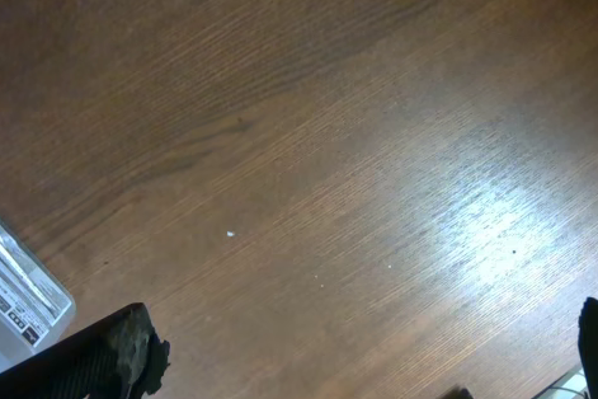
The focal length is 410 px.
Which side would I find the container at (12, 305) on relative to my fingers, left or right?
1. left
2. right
1
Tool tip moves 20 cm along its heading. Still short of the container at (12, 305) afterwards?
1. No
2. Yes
1
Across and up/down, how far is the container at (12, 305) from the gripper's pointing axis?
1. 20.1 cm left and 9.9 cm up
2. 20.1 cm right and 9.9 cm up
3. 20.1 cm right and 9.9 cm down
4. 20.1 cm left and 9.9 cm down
4
